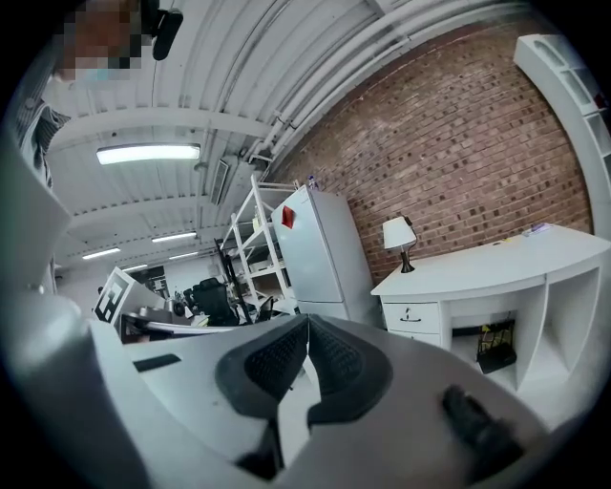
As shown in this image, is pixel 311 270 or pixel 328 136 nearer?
pixel 311 270

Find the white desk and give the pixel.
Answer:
(496,260)

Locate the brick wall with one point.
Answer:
(458, 143)

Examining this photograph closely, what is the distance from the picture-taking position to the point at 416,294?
2.033ft

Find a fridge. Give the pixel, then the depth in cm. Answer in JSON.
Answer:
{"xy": [319, 251], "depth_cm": 101.3}

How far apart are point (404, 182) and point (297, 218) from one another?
0.956 m

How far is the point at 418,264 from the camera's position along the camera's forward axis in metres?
0.936

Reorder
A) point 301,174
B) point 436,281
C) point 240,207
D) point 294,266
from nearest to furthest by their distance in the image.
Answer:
1. point 436,281
2. point 294,266
3. point 301,174
4. point 240,207

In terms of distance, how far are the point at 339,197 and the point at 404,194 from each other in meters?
0.581

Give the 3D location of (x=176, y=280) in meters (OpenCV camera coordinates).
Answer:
(-4.389, 1.198, 3.788)

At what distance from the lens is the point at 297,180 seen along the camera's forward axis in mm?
1981

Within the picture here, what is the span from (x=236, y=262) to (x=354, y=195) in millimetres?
3330

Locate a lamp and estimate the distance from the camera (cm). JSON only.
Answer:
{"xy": [399, 235], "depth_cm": 82.9}

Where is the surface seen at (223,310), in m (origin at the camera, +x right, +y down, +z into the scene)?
(-1.425, 1.132, 2.144)

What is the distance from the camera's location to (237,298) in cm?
274.7

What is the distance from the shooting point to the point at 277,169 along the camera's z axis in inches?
90.69

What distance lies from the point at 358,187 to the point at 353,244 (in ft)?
1.941

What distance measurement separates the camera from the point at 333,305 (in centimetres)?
100.0

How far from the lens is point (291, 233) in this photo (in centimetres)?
119.8

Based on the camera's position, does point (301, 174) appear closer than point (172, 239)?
Yes

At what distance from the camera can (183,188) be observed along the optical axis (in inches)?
91.39

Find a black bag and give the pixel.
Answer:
(495,345)
